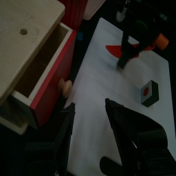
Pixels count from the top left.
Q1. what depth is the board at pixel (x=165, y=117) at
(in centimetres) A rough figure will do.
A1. 27 cm

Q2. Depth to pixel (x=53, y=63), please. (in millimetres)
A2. 128 mm

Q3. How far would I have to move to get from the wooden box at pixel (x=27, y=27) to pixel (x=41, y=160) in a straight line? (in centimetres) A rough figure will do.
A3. 11 cm

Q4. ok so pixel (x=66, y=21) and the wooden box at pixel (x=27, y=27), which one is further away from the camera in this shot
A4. pixel (x=66, y=21)

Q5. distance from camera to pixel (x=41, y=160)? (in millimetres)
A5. 68 mm

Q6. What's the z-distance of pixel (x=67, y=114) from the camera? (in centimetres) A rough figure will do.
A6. 11 cm

